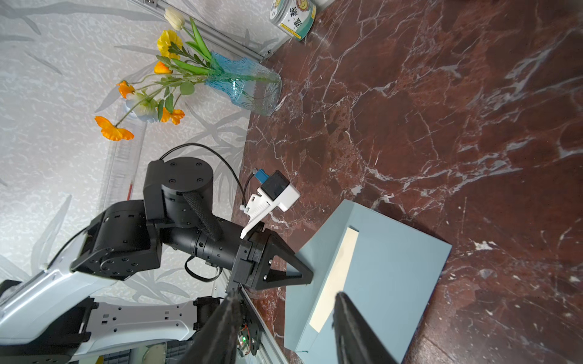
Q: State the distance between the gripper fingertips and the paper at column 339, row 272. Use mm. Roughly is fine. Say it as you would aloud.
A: two hundred millimetres
